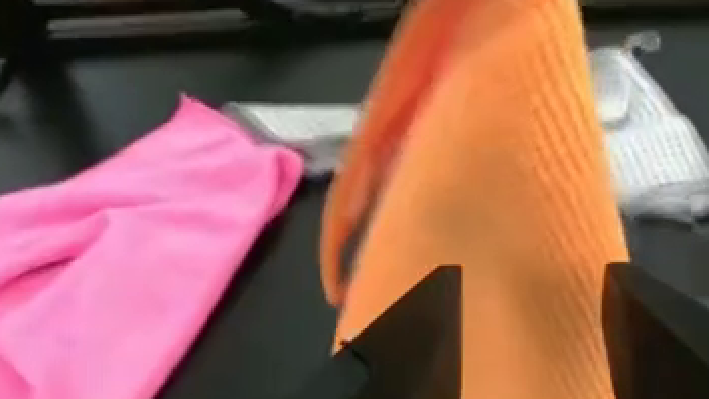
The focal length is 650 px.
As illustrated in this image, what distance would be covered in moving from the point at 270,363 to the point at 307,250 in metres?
0.081

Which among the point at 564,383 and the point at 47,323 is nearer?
the point at 564,383

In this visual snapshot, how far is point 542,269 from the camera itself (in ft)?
0.365

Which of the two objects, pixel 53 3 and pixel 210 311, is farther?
pixel 53 3

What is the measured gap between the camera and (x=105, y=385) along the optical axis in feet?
1.269

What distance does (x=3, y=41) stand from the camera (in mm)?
607

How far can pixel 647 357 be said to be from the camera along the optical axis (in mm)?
79

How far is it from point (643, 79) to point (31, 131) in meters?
0.491

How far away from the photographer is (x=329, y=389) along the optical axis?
2.57 inches

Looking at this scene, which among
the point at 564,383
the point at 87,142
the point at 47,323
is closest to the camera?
the point at 564,383

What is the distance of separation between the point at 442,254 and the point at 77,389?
32.2 centimetres

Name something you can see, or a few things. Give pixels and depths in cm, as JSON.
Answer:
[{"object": "hanging cloth", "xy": [496, 115], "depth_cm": 10.6}]

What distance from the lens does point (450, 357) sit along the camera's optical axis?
8.4 centimetres

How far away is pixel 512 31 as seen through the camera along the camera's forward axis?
0.100m

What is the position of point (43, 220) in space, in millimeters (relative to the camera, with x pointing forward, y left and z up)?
(456, 195, -13)

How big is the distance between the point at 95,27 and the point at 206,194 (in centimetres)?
25.5

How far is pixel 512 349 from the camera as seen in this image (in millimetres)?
121

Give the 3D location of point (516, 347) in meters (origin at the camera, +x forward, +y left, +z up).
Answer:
(0.121, -0.031, -0.028)
